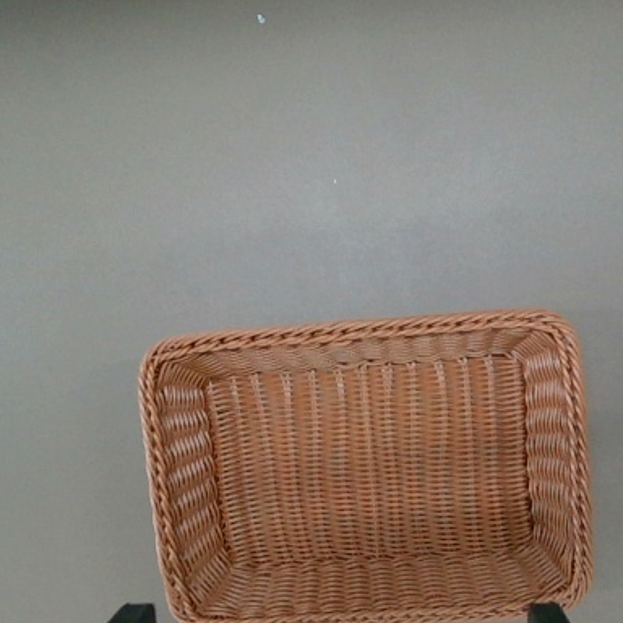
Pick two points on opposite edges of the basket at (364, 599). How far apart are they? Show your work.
Real span ≈ 34.0 cm
Edge pixels: (150, 488), (587, 458)
Apparent span = √((587 − 150)² + (488 − 458)²) = 438 px
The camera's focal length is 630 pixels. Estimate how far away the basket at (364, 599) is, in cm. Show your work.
Depth = focal length × real span ÷ apparent span = 630 × 34.0 ÷ 438 = 48.9 cm
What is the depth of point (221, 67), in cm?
52.9
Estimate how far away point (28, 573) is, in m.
0.568
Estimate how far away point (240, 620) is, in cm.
49.5
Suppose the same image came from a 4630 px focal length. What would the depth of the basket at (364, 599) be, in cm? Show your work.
Depth = focal length × real span ÷ apparent span = 4630 × 34.0 ÷ 438 = 359.4 cm
